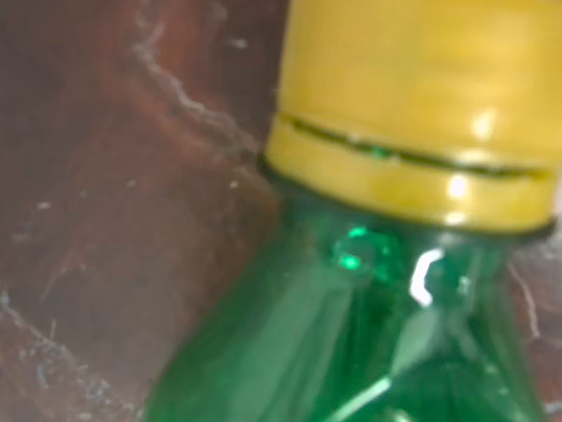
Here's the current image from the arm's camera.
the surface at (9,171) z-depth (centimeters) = 8.1
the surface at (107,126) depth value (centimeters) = 7.5
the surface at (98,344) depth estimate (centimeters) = 9.0
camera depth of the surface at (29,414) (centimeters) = 10.0
